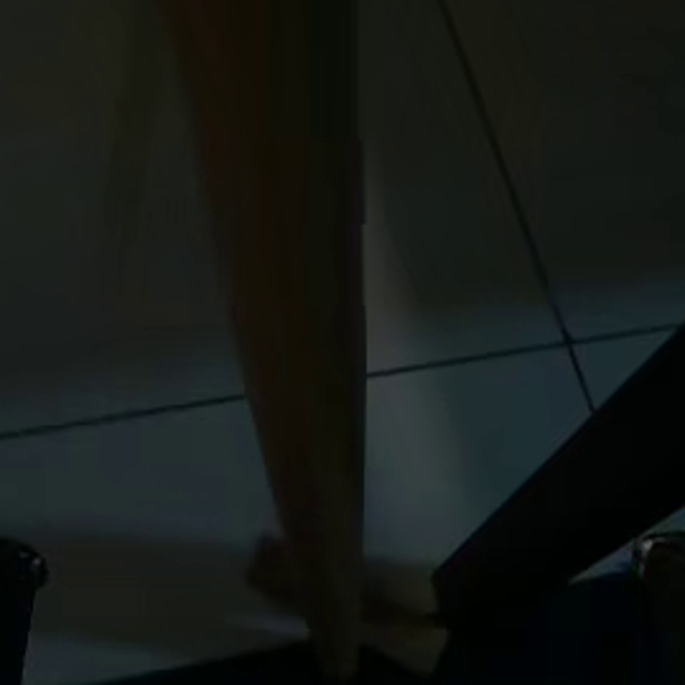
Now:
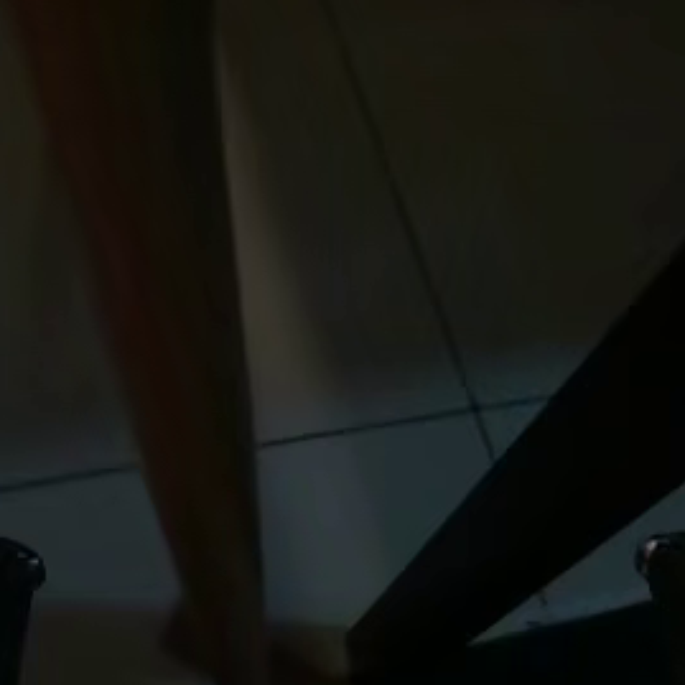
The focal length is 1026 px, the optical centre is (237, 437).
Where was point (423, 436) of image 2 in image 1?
[514, 371]
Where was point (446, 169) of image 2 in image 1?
[539, 92]
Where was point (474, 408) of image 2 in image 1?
[568, 342]
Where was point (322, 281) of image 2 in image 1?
[408, 211]
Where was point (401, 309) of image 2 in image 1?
[490, 239]
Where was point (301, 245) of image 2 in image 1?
[387, 174]
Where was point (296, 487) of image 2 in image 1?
[382, 423]
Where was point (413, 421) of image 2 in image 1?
[503, 355]
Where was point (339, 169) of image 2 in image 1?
[427, 93]
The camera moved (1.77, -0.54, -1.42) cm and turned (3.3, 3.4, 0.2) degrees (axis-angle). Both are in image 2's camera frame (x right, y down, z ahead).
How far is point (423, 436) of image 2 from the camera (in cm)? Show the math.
Same point in image 1: (514, 371)
Lens distortion: small
With the camera's turn undone = (514, 371) rotated by (-3.3, -3.4, -0.2) degrees = (449, 430)
Parallax in x = 449 - 423 = 26 px
Pixels from centre = 449 - 237 = 212 px
Depth = (focal length * move right - pixels from centre * move ahead) / parallax = (1026 * 1.77 - 212 * (-1.42)) / 26 = (1816.02 - (-301.04)) / 26 = 2117.06 / 26 = 81.4 cm
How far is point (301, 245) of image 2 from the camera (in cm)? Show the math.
Same point in image 1: (387, 174)
Lens distortion: small
With the camera's turn undone = (387, 174) rotated by (-3.3, -3.4, -0.2) degrees = (323, 237)
Parallax in x = 323 - 301 = 22 px
Pixels from centre = 323 - 237 = 86 px
Depth = (focal length * move right - pixels from centre * move ahead) / parallax = (1026 * 1.77 - 86 * (-1.42)) / 22 = (1816.02 - (-122.12)) / 22 = 1938.14 / 22 = 88.1 cm
